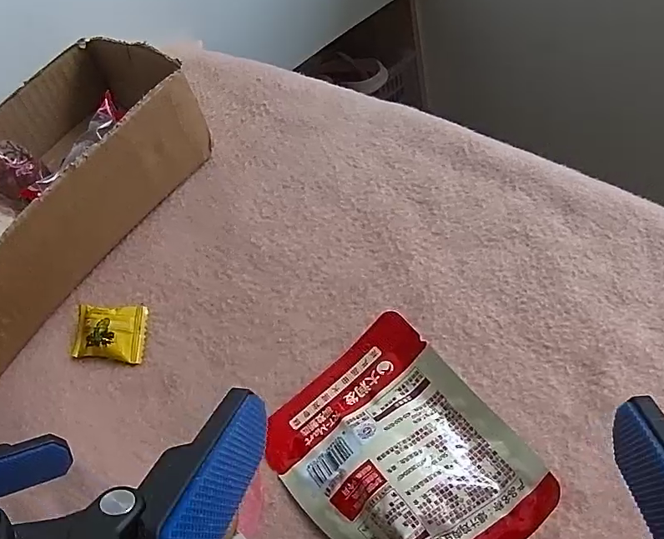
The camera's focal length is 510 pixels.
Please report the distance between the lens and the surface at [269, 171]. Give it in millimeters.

280 mm.

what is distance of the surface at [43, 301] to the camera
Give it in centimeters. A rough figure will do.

25 cm.

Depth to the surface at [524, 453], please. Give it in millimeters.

150 mm.

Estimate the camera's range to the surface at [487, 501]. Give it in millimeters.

149 mm.

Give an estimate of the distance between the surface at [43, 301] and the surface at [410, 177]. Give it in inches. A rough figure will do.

8 in.

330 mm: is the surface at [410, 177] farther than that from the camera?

Nope.

